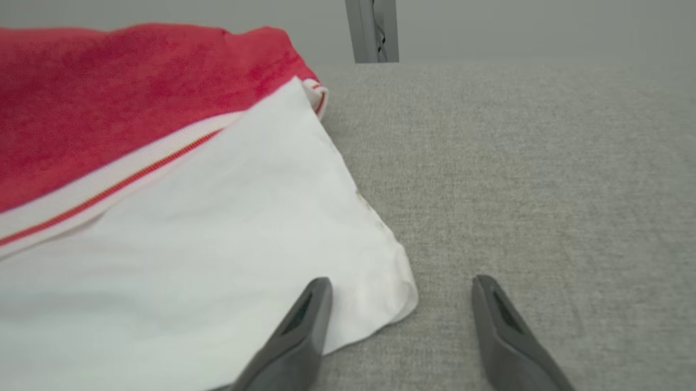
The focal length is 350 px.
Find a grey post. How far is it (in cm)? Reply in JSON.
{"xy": [370, 16], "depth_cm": 45.4}
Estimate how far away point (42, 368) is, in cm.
8.7
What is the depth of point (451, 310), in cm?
10.0
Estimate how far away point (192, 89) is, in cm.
13.5
